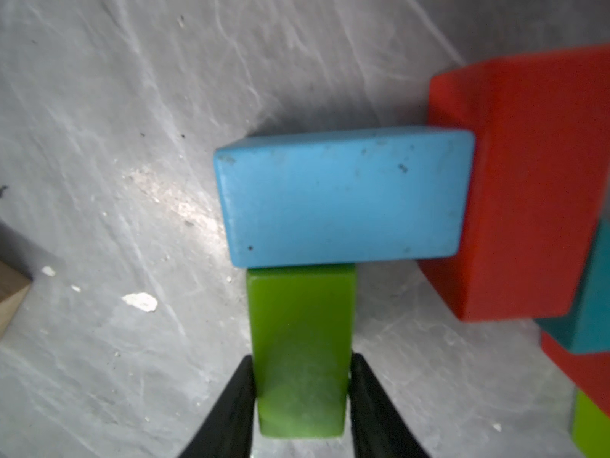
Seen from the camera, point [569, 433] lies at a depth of 14.0 cm.
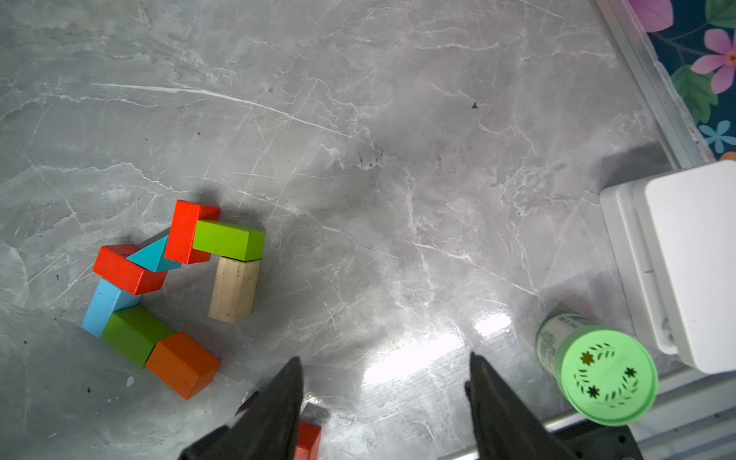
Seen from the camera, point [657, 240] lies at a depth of 19.7 cm.
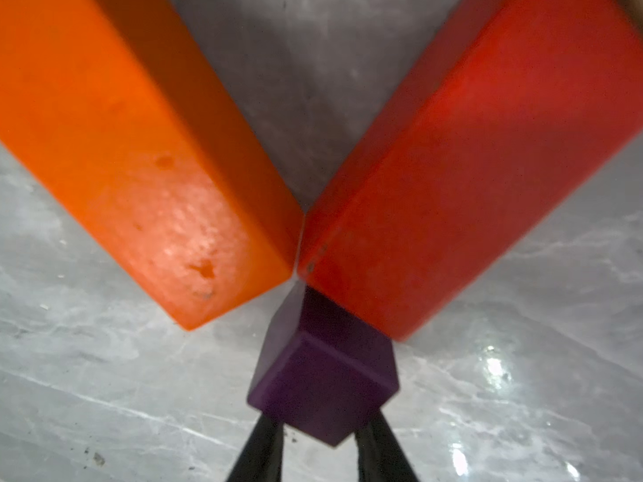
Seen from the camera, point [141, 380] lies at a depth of 11.7 cm.
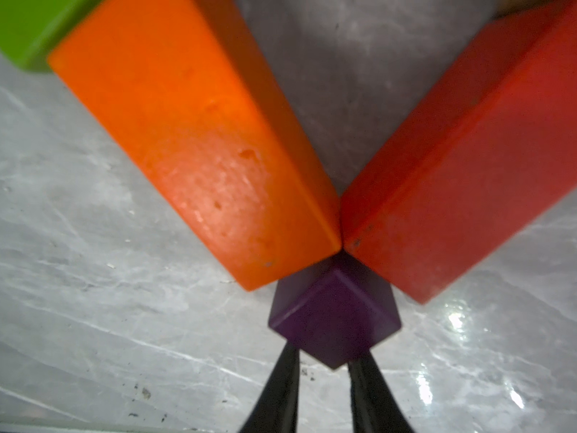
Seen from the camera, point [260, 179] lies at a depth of 5.2 cm.
